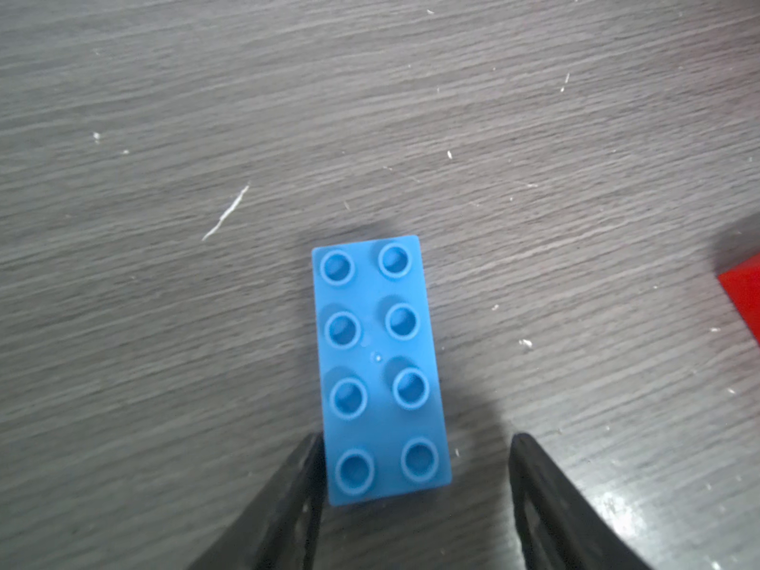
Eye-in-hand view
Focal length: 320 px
Measured at the fingertips, my distance to the blue brick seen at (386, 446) is 2.1 centimetres.
